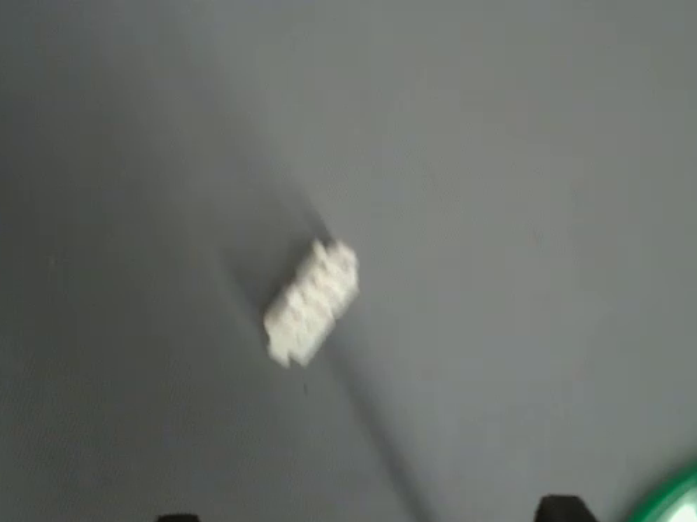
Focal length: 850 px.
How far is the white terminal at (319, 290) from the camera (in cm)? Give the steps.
True size ≈ 3.4 cm
Endpoints: (273, 359), (349, 248)
Apparent size = √((349 − 273)² + (359 − 248)²) = 135 px
Distance from the camera = focal length × true size / apparent size = 850 × 3.4 / 135 = 21.4 cm
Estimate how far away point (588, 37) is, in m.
0.217
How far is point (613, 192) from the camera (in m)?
0.225
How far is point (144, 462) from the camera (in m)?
0.227
